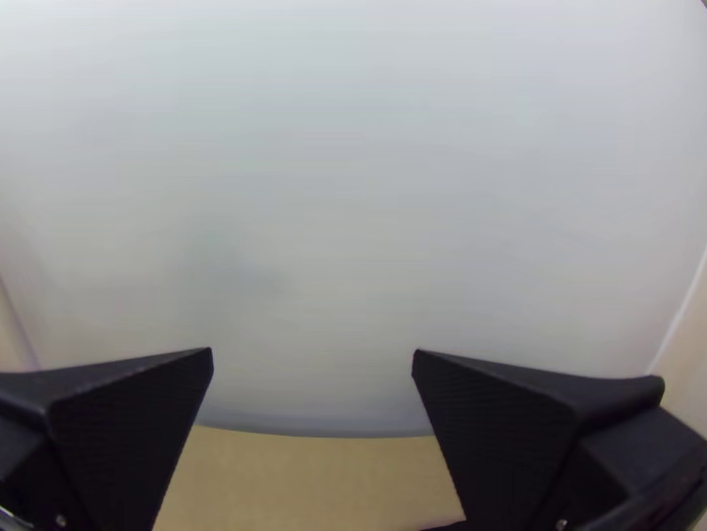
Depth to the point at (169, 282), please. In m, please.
Approximately 0.478 m.
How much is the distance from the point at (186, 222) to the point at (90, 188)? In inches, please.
My estimate is 6.7 in.
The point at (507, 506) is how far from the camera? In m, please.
Estimated at 0.057 m.
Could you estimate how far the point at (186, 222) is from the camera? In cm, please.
About 43.9 cm.
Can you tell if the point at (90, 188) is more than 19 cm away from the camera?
yep
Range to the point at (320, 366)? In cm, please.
Looks like 59.5 cm.
